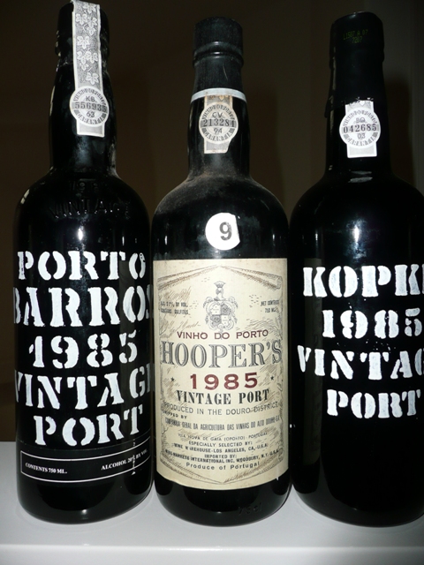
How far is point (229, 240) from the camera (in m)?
0.230
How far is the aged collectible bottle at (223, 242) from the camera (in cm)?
27.0
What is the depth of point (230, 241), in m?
0.230
